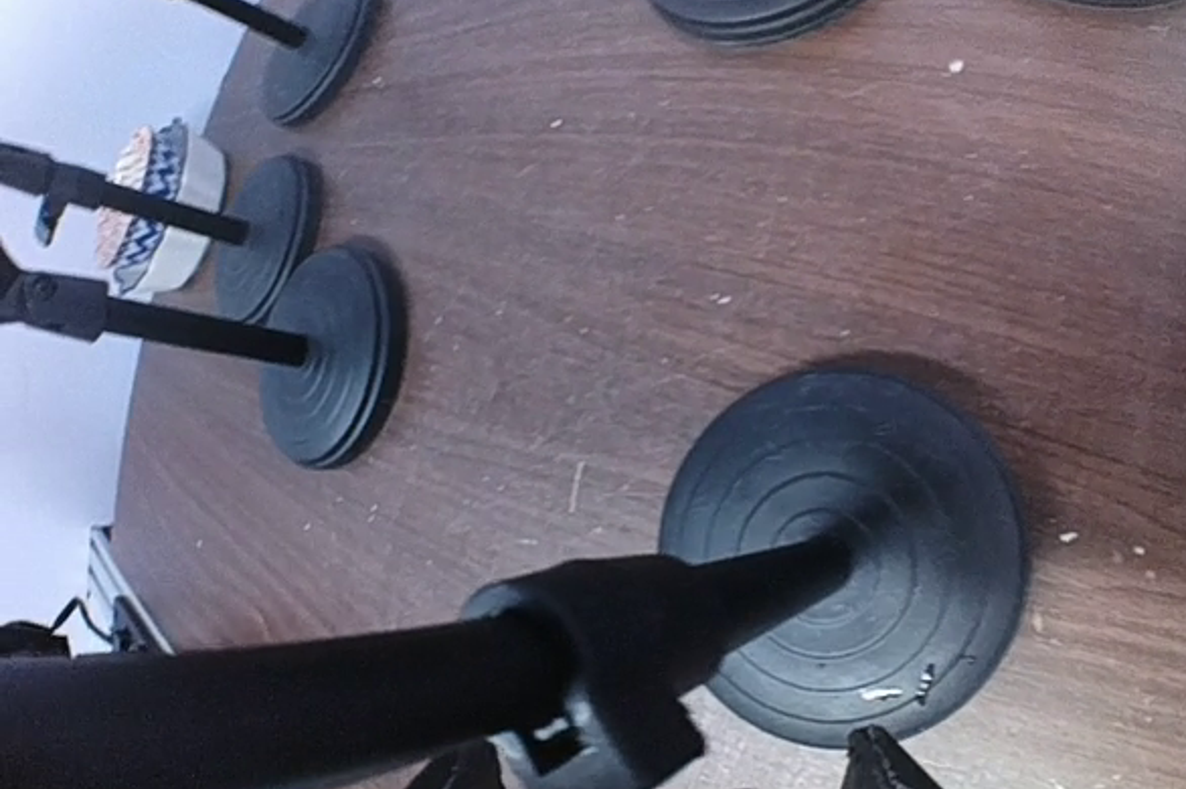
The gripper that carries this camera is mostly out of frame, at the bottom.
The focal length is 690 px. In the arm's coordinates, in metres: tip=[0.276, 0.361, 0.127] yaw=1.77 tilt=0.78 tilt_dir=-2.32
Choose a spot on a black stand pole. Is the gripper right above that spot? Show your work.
Black stand pole: at (320, 43)
Going straight down, the gripper lands at: (842, 654)
Error right in the picture ~ -0.287 m
Error up in the picture ~ 0.326 m
Picture right, in the arm's axes = (cos(yaw), sin(yaw)) = (cos(1.77), sin(1.77)) = (-0.198, 0.980)
Picture up, in the arm's axes = (-sin(yaw), cos(yaw)) = (-0.980, -0.198)
Move = error right * picture right + error up * picture up = -0.287 * (-0.198, 0.980) + 0.326 * (-0.980, -0.198) = (-0.263, -0.346) m
Target = tip + move = (0.276, 0.361) + (-0.263, -0.346) = (0.013, 0.015) m
Length of the move = sqrt((-0.263)**2 + (-0.346)**2) = 0.435 m
Lined up (within 0.02 m)? 0.435 >= 0.02, so no
